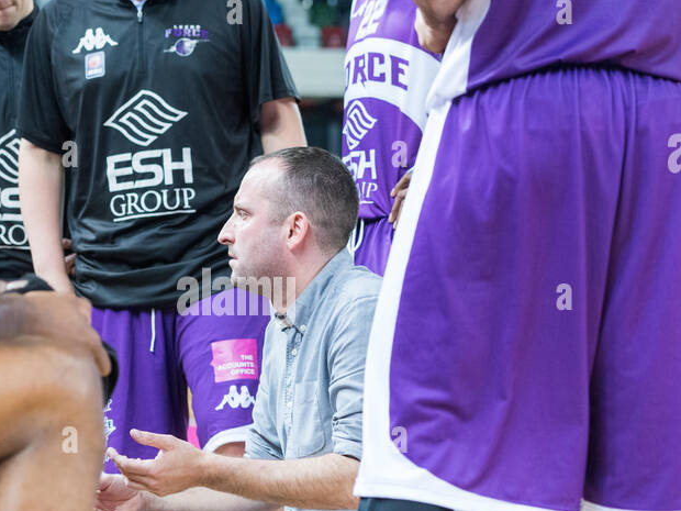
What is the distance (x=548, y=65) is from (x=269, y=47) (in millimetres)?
1825

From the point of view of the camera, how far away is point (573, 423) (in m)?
1.71

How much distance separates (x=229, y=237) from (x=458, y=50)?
0.86 metres

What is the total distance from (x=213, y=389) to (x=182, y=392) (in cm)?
28

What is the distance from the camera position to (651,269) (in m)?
1.76

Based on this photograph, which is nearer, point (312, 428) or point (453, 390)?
point (453, 390)

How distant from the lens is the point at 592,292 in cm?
176

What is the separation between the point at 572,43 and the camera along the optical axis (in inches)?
71.2

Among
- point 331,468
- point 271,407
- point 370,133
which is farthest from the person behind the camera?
point 370,133

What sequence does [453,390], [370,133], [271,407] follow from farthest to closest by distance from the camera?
[370,133]
[271,407]
[453,390]

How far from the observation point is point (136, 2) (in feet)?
11.8

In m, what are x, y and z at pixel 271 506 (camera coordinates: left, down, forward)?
(0.15, 0.54, 2.95)

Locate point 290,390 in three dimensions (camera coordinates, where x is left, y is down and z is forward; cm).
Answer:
(9, 25, 256)

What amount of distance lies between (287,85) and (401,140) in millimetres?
486

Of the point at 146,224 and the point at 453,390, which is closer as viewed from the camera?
the point at 453,390

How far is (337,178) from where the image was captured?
8.65ft

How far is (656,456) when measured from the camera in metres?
1.73

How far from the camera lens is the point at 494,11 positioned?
6.06 feet

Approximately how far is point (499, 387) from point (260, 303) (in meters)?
1.66

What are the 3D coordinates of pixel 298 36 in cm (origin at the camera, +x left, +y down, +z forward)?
(43, -217, 1394)

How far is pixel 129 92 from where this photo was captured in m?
3.50

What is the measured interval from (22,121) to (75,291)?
0.48 m

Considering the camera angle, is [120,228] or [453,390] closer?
[453,390]
